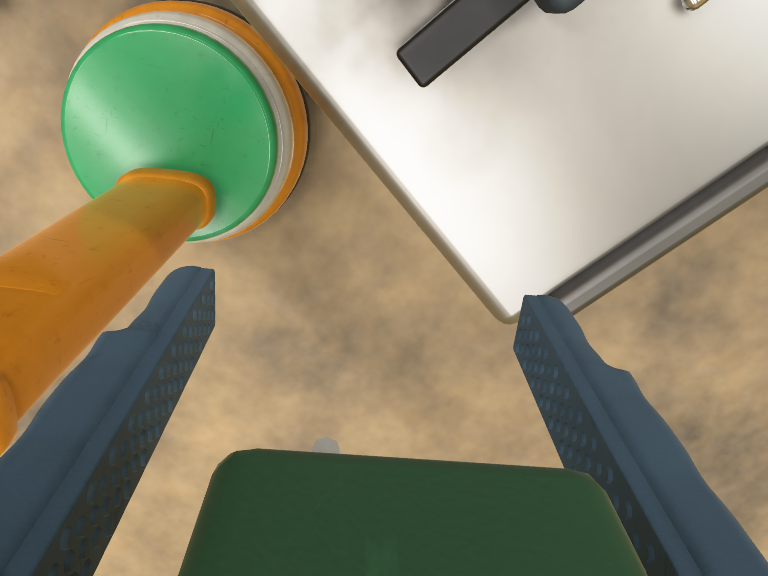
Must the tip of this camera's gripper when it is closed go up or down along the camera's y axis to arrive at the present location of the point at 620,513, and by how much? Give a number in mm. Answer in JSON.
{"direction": "down", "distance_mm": 31}

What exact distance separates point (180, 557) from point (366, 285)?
92.9cm

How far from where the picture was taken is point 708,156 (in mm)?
443

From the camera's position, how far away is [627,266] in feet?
1.51

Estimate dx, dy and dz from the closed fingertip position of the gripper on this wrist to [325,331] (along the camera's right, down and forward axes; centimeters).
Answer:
(-12.4, 9.0, 120.9)

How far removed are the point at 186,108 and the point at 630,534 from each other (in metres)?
1.02

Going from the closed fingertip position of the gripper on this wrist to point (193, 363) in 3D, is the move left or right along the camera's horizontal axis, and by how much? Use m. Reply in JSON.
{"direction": "left", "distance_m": 0.040}

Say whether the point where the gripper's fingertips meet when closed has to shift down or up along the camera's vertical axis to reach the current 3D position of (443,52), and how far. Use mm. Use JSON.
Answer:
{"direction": "up", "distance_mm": 157}

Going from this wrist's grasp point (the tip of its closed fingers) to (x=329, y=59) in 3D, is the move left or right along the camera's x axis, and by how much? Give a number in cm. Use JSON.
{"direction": "left", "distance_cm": 3.3}

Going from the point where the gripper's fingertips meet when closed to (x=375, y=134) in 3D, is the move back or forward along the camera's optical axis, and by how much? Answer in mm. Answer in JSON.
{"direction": "forward", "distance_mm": 273}

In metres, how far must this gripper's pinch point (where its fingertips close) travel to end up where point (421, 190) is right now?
0.30

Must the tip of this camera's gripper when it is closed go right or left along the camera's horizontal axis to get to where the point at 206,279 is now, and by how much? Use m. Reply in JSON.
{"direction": "left", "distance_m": 0.040}

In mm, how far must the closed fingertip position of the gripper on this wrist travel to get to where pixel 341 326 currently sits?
1209

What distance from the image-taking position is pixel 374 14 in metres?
0.41

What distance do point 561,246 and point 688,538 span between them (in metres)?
0.40

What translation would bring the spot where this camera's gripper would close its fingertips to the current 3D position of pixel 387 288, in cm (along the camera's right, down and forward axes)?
(1.2, -0.5, 116.5)

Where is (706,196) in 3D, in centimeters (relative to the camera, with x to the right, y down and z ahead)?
(22.9, -6.5, 44.5)

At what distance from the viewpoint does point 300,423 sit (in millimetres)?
1476

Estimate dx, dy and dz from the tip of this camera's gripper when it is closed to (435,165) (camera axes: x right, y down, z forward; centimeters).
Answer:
(4.1, -9.3, 28.1)

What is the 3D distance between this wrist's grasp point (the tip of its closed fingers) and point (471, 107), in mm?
301
